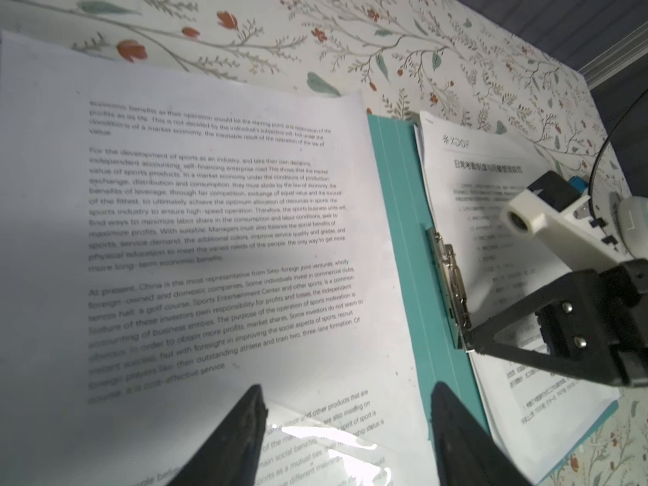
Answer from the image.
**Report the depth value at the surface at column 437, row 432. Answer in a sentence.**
The camera is separated from the surface at column 437, row 432 by 0.087m.

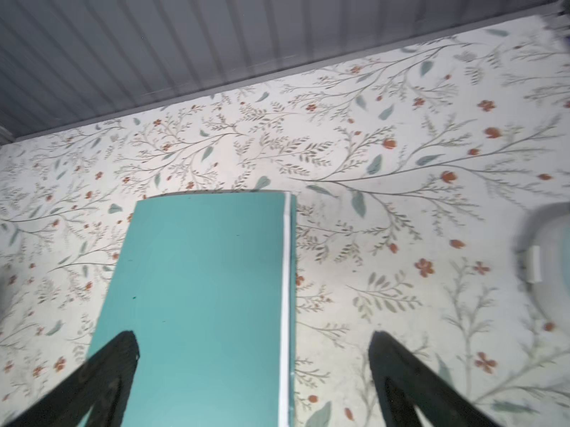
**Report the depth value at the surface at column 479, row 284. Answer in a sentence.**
The camera is separated from the surface at column 479, row 284 by 0.247m.

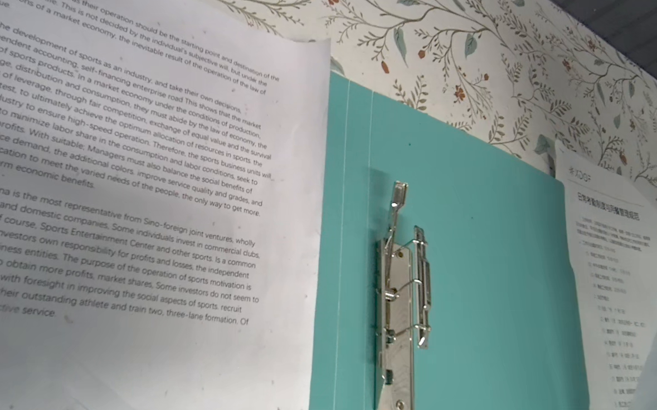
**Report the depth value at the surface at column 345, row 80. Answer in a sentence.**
The camera is separated from the surface at column 345, row 80 by 0.274m.

